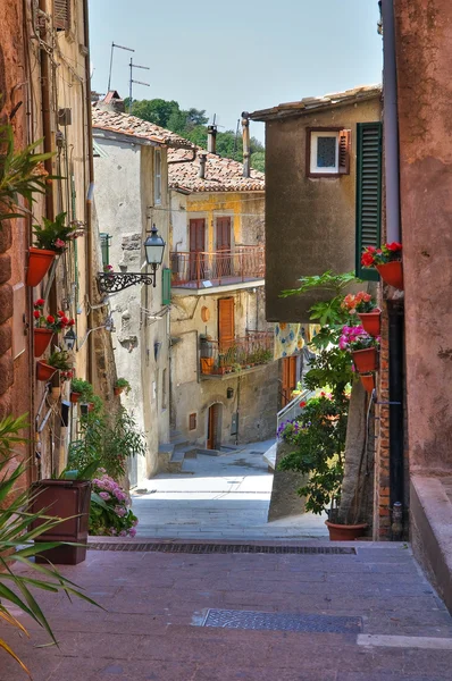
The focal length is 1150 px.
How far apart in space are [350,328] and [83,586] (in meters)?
5.22

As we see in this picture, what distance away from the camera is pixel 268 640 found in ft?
18.8

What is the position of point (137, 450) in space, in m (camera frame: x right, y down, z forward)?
(-1.26, 1.57, 16.52)

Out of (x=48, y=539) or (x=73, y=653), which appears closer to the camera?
(x=73, y=653)

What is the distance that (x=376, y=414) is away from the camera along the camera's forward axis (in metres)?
11.5

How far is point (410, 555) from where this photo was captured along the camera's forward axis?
8531mm

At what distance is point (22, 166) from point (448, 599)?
11.1 feet

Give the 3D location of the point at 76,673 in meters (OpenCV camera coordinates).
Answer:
(-0.67, 1.50, 5.19)

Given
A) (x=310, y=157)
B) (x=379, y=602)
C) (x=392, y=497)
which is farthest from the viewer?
(x=310, y=157)

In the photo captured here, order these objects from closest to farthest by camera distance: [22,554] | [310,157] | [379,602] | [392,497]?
[22,554]
[379,602]
[392,497]
[310,157]

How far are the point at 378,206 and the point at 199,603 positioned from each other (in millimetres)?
6892

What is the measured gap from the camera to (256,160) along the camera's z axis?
59906mm

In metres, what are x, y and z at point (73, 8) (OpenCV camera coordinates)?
(-2.33, -5.07, 17.56)

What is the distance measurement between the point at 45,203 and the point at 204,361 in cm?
2530

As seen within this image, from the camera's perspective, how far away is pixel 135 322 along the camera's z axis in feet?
98.7

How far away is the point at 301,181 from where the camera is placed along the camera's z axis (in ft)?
56.0

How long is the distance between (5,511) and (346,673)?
5.58 feet

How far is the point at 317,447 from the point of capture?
611 inches

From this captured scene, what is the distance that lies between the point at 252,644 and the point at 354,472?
757 centimetres

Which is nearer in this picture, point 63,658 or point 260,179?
point 63,658

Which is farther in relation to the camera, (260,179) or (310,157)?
(260,179)

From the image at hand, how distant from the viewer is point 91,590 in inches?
283

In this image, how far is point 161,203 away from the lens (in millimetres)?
33250
